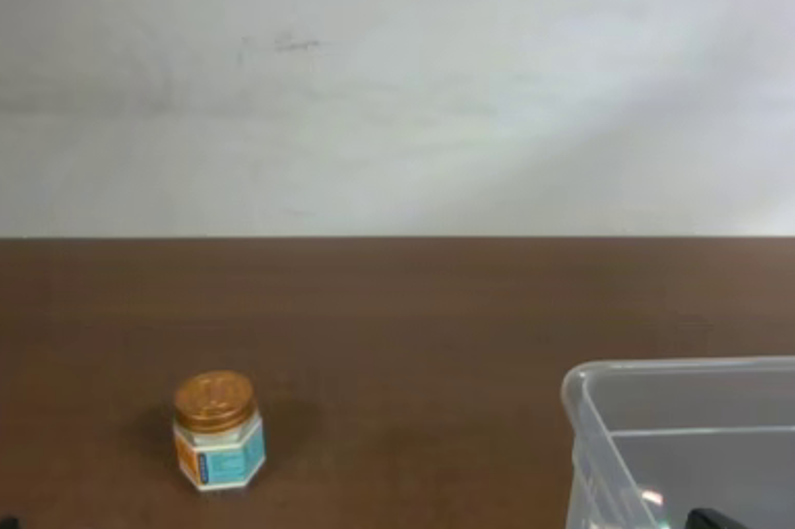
Q1. Estimate the jar's real width, not how big it looks in the image. Give it in m. Just the number.
A1. 0.044

